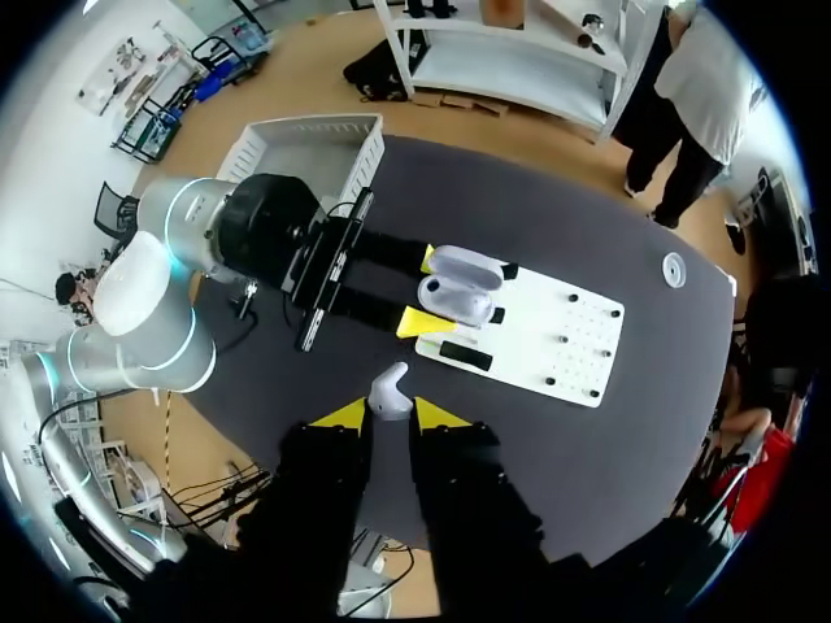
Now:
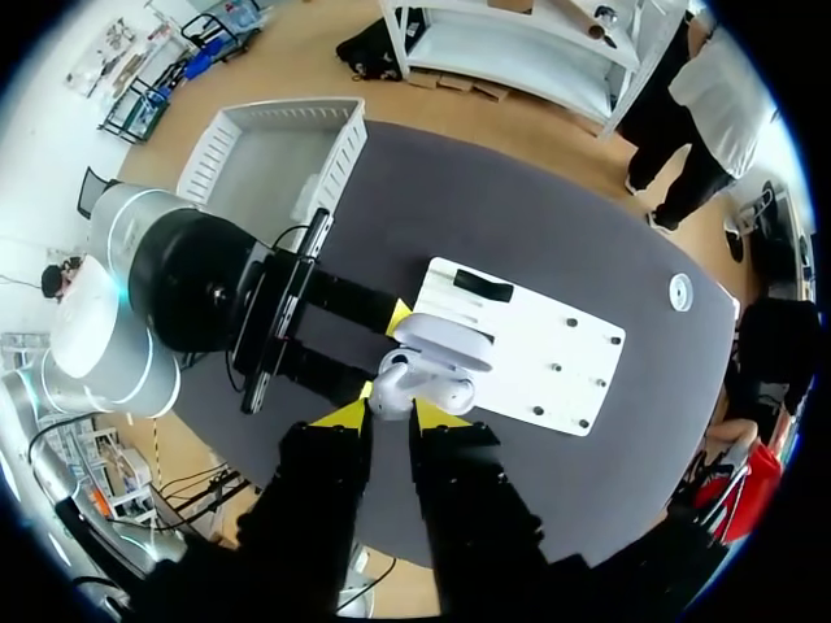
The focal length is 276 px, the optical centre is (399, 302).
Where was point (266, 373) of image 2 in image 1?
[321, 310]
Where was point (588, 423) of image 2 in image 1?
[599, 394]
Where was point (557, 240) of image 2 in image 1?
[554, 228]
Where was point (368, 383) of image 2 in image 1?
[405, 306]
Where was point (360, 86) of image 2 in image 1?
[369, 106]
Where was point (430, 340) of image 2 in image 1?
[452, 261]
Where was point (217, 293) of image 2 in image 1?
[295, 232]
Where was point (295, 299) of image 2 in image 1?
[345, 254]
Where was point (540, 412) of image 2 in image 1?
[552, 382]
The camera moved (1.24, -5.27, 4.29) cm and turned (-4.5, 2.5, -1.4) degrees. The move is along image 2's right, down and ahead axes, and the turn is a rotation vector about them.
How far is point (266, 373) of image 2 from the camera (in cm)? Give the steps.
In image 1: (321, 310)
Lens distortion: too large to triangulate
Depth ≈ 14.5 cm
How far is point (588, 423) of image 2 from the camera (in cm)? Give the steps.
In image 1: (599, 394)
Lens distortion: too large to triangulate
Depth ≈ 28.4 cm
